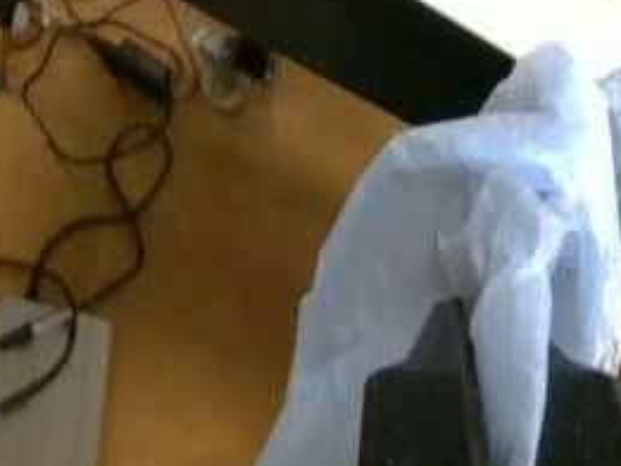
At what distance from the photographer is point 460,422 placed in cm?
10.3

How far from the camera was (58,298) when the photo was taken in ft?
3.611

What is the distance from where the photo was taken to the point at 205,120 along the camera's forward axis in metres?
1.406

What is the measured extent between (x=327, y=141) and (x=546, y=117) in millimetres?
1360

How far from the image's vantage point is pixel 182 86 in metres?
1.429

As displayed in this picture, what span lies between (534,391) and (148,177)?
121.3 cm

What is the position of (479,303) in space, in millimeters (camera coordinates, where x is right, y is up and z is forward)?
(27, -8, 122)

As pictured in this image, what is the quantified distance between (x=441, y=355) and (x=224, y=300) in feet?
3.609

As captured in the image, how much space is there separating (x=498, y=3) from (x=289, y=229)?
1064 millimetres

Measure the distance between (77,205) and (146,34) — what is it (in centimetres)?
35.2

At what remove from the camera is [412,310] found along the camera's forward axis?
0.146 m

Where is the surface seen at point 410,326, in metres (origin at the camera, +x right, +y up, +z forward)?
(0.020, -0.013, 0.146)

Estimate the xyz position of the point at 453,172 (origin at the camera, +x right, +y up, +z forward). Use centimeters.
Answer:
(2.6, 0.8, 14.0)

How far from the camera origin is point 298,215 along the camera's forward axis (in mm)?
1366

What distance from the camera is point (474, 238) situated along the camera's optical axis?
131 mm

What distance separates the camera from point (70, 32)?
4.579 feet

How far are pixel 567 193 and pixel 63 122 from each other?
1.230 metres

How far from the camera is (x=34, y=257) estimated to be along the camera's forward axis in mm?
1125
